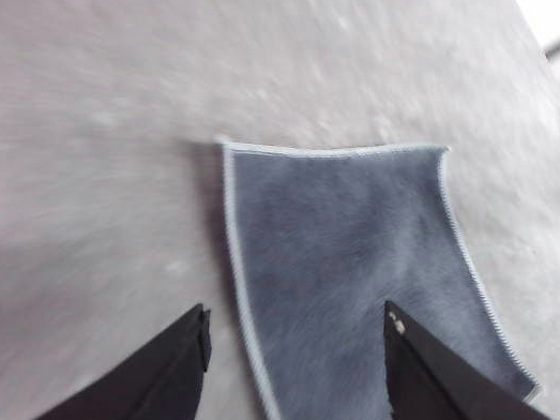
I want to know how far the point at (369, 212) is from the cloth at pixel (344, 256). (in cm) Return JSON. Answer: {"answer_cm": 5.5}
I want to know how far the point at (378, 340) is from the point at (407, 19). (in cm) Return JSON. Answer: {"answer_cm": 39.9}
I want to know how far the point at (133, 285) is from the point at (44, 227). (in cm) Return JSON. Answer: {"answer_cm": 4.8}
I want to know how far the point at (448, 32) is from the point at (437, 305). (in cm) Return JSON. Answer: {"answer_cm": 40.2}
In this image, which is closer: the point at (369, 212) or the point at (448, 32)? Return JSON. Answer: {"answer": "point at (369, 212)"}
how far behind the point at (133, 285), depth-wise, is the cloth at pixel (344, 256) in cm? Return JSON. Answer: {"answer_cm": 9.6}
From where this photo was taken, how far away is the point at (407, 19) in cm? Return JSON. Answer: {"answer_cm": 55.9}
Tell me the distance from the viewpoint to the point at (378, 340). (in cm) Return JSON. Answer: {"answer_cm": 31.5}
